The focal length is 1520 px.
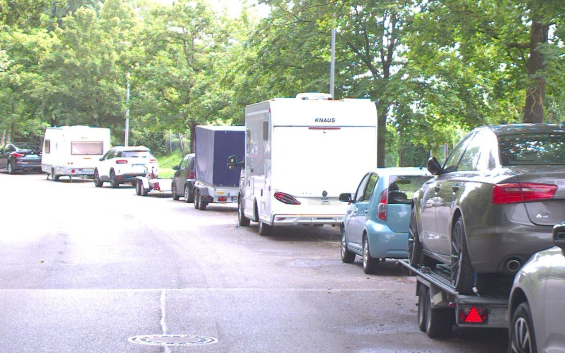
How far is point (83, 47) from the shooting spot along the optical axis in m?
79.6

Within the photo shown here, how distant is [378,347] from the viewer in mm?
12914

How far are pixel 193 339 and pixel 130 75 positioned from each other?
214 feet

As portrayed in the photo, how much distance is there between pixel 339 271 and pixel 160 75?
4517 cm

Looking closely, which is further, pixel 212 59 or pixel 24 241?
pixel 212 59

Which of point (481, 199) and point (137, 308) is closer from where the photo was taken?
point (481, 199)

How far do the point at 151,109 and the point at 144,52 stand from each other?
8.05 ft

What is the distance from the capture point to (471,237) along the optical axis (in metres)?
12.3

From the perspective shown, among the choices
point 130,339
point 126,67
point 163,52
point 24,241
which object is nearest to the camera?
point 130,339

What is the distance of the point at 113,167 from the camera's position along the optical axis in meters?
63.4

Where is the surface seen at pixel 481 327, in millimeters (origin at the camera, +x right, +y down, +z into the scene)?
(1554, 1170, 11848)

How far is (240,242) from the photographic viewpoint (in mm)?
29252

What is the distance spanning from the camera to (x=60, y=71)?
257ft

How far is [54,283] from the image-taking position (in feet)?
64.1

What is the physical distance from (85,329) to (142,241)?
15350 millimetres

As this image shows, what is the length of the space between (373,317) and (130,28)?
6434cm

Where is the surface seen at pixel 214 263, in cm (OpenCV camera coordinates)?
(-104, 132, 2307)

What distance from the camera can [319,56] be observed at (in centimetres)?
4096

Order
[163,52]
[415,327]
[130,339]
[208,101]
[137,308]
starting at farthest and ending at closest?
1. [163,52]
2. [208,101]
3. [137,308]
4. [415,327]
5. [130,339]

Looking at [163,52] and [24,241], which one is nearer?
[24,241]

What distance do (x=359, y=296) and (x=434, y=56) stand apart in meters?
17.9

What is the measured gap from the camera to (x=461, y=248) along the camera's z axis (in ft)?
41.9

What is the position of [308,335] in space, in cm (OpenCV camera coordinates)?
(24, 145, 1389)
